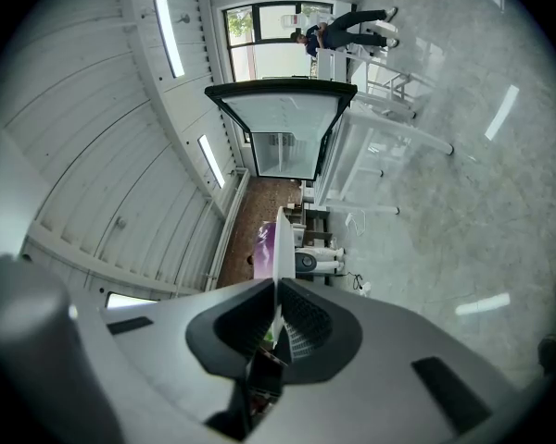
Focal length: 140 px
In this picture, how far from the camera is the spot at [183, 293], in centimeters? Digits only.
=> 225.6
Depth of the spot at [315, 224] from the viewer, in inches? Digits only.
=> 140.3
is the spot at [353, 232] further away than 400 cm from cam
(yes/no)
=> No
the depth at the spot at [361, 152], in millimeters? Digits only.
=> 730
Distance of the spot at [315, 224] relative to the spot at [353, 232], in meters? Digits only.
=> 1.587
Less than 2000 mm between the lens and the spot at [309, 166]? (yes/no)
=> Yes
